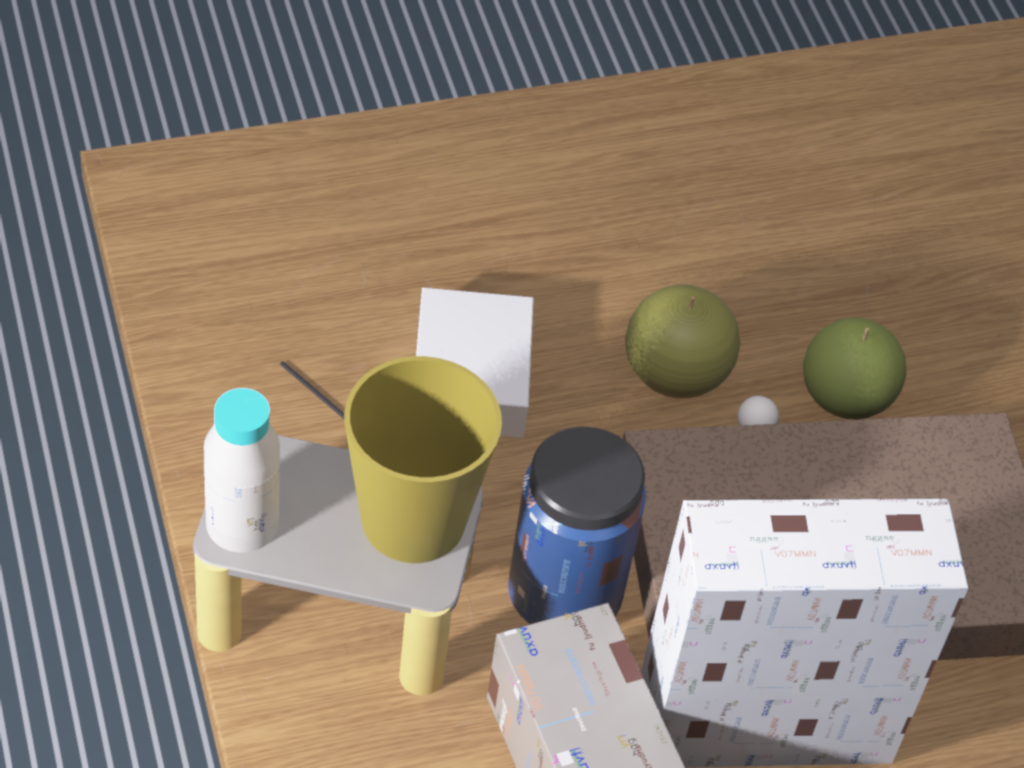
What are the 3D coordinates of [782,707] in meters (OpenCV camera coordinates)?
(0.156, 0.186, 1.371)

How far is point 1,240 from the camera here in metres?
2.60

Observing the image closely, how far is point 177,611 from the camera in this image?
91.91 inches

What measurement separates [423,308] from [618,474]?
9.70 inches

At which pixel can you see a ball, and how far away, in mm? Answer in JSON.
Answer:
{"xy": [758, 411], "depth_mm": 1558}

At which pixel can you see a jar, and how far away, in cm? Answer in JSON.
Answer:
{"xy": [576, 524], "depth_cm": 137.2}

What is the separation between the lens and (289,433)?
5.074 ft

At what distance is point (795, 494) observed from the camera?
4.927 feet

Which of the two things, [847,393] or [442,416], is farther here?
[847,393]

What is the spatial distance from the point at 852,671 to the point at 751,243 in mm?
429

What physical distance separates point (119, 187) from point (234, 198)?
0.08 metres

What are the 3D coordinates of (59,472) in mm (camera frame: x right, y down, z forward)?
(-460, 90, 2423)

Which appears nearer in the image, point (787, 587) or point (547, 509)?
point (787, 587)

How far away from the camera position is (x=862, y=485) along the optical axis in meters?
1.51

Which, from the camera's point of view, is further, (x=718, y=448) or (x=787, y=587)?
(x=718, y=448)

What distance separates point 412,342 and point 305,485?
0.21 meters

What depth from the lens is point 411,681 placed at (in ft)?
4.68

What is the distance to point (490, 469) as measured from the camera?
5.062ft

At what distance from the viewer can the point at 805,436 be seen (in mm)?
1531
